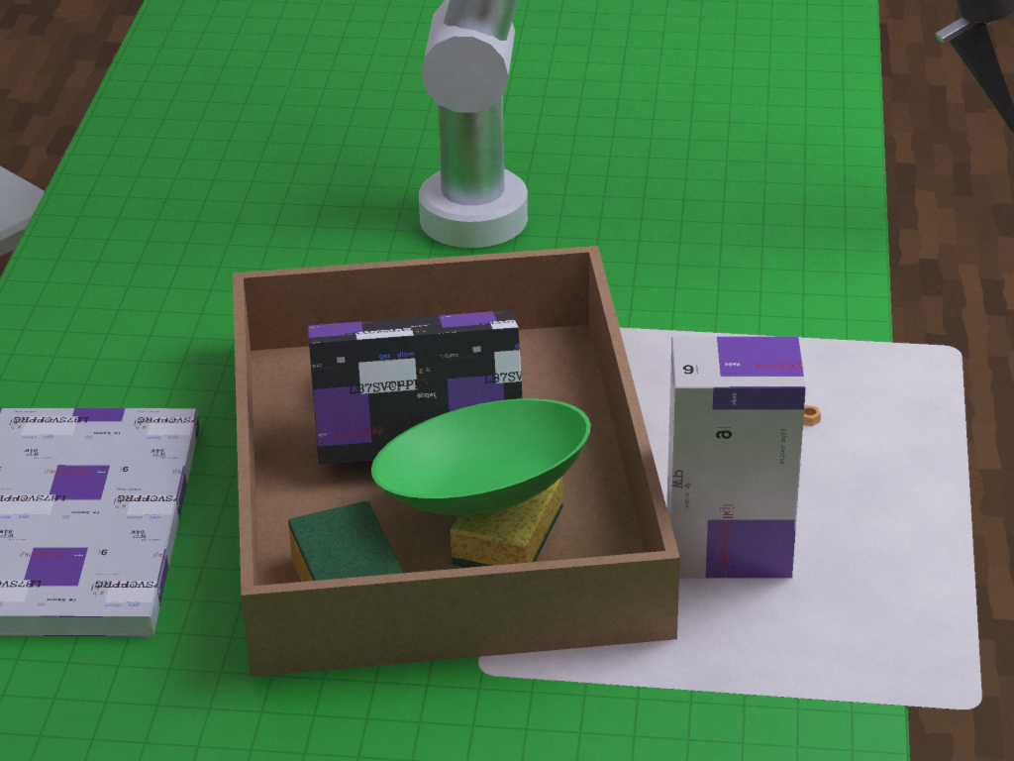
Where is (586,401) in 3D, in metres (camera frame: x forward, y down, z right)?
(1.867, 0.017, 0.064)

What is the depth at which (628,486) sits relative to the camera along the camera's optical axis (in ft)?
5.833

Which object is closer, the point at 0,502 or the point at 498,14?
the point at 0,502

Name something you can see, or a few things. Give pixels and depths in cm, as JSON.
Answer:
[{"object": "box", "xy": [735, 455], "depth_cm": 162.6}, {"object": "nut", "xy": [811, 415], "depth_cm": 183.7}]

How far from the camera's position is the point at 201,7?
245.0cm

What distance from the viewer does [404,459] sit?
68.30 inches

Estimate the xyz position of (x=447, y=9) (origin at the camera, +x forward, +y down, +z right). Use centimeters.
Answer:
(199.4, -31.7, -5.1)

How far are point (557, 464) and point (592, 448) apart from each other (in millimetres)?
184

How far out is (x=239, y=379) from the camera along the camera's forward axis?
5.830 ft

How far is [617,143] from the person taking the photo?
7.235 ft

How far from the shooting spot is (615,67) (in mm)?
2326

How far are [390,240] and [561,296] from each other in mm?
211

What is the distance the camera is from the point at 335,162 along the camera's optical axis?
2186 mm

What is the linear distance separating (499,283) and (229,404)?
24.3 cm

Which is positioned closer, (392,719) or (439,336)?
(392,719)

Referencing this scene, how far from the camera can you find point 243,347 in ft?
5.942

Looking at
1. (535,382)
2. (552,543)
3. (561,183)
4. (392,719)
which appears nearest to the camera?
(392,719)

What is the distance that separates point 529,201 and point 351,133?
213 millimetres
